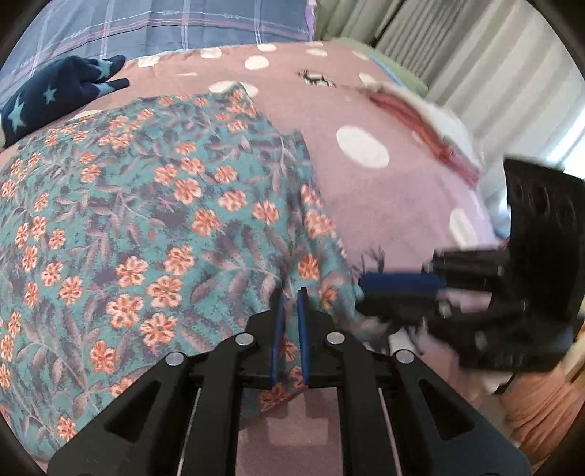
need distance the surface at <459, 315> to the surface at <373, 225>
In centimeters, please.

12.2

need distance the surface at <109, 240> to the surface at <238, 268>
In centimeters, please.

8.9

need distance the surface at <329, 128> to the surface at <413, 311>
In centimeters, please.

22.5

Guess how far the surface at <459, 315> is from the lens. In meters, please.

0.084

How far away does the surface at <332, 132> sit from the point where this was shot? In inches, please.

9.6

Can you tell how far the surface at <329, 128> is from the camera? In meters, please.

0.246

